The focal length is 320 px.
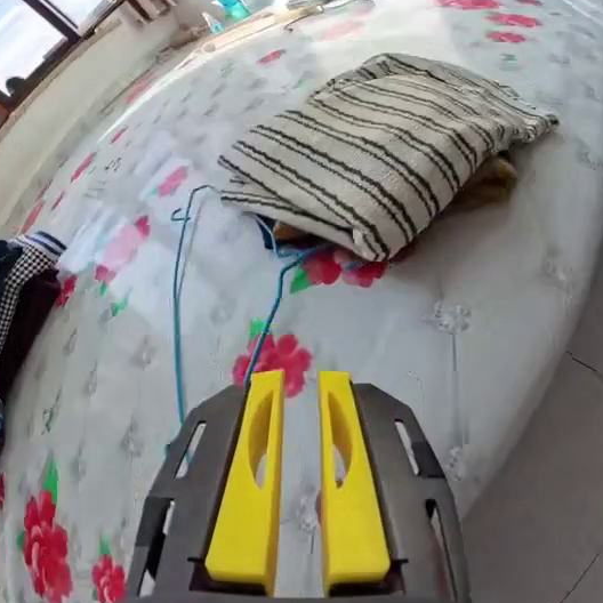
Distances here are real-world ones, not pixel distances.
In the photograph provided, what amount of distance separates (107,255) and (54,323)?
0.17m

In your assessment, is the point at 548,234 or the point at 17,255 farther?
the point at 17,255

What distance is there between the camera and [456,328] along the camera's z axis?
0.812ft

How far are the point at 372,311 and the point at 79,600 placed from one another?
1.603 feet

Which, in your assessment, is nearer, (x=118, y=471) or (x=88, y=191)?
(x=118, y=471)

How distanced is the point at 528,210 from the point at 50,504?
69.4 centimetres

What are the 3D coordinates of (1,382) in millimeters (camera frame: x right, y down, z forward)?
(-647, 130, 490)

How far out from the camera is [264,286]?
0.34 meters

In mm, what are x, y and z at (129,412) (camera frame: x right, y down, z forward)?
(-202, 122, 324)

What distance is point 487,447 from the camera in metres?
0.20

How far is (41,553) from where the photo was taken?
0.891 ft

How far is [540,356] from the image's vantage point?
213mm

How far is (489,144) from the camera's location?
0.26 metres

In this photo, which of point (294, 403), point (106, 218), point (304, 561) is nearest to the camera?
point (304, 561)

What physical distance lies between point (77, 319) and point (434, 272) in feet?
1.77

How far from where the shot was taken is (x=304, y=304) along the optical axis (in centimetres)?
31.0

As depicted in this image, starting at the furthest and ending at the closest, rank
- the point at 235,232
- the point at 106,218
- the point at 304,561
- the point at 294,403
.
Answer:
the point at 106,218, the point at 235,232, the point at 294,403, the point at 304,561

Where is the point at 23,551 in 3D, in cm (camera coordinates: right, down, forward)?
(-46.8, 37.8, 28.8)

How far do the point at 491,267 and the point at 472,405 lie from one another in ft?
0.41

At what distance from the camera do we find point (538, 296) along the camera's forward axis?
234 mm

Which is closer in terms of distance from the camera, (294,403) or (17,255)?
(294,403)

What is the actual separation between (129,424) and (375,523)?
34.8 cm

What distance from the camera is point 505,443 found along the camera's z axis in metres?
0.19
